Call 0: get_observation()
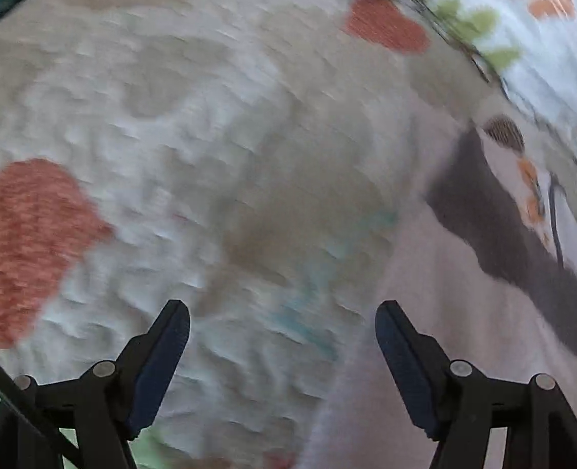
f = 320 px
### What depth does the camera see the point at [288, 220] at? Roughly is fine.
153 mm

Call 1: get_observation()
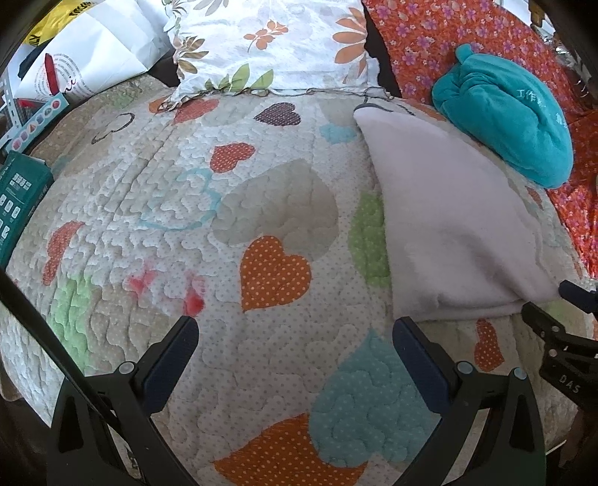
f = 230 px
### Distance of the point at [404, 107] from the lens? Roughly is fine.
334 mm

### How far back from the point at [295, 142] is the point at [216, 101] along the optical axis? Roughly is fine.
67 mm

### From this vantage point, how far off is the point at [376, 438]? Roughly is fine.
98 mm

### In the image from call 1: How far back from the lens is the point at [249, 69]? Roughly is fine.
312 mm

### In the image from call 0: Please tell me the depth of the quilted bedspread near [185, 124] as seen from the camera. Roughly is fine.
145 mm

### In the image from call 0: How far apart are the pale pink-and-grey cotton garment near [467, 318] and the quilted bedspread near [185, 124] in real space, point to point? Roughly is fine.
197 mm

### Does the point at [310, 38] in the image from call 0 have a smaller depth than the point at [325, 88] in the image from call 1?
Yes

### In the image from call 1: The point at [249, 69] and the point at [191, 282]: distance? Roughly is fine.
381 mm

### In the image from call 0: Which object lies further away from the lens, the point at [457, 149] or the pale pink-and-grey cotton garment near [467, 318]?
The point at [457, 149]

